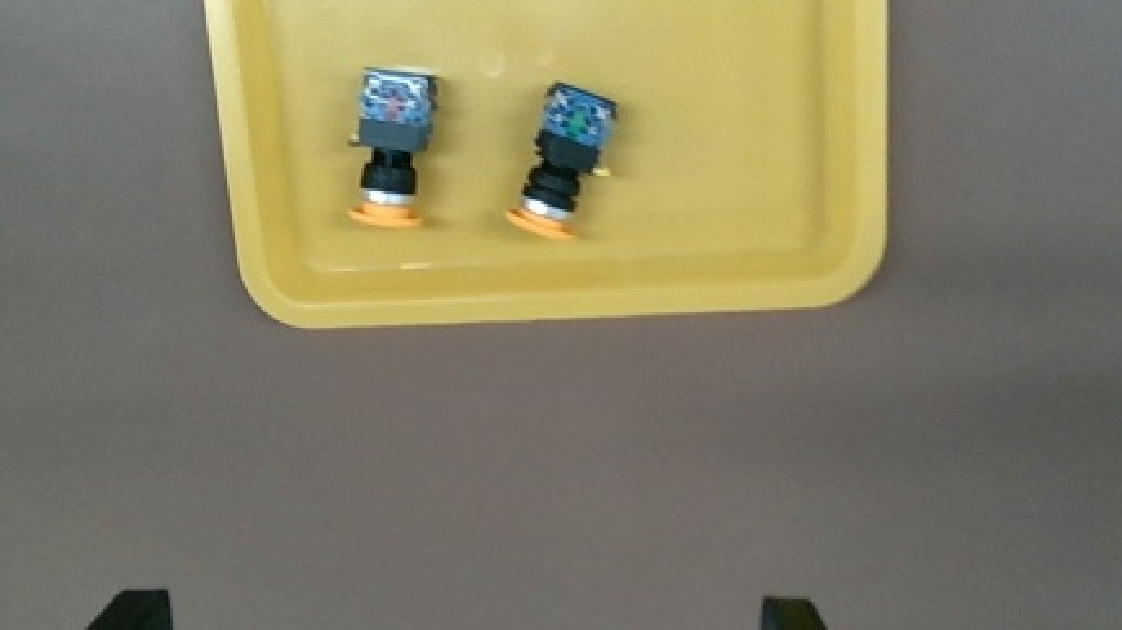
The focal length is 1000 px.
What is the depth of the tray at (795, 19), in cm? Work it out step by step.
Real size ≈ 34.0 cm
Opposite edges: (212, 61), (889, 23)
Size in the image = √((889 - 212)² + (61 - 23)²) = 678 px
Distance from the camera = focal length × real size / size in the image = 1000 × 34.0 / 678 = 50.1 cm
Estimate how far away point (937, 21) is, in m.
0.498
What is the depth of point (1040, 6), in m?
0.492
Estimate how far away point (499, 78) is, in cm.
52.3
